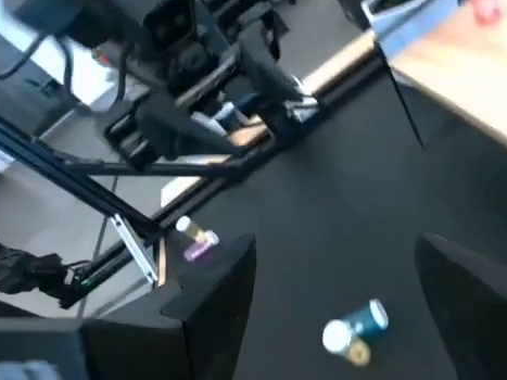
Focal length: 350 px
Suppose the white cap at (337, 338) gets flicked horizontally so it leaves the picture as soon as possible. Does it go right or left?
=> Right.
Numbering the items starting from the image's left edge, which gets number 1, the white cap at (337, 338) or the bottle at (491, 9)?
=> The white cap.
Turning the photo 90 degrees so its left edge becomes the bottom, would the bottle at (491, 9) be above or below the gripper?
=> Above.
